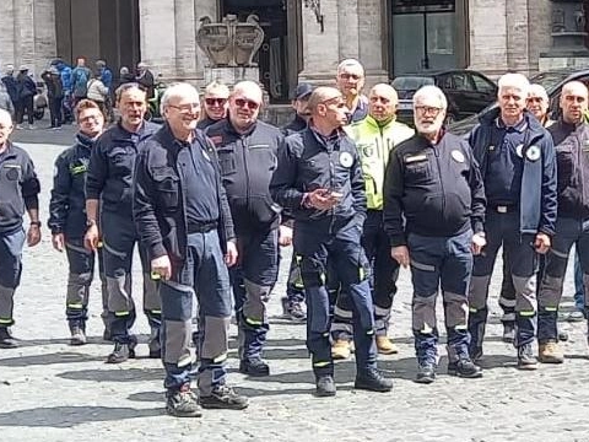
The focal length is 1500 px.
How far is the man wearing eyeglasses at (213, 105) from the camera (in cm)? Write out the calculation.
Opposite edges: (213, 82), (206, 129)
True span ~ 31.5 cm
Span in the image = sqrt((213 - 206)**2 + (129 - 82)**2) = 48 px
Depth = focal length * true span / span in the image = 1500 * 31.5 / 48 = 984.4 cm
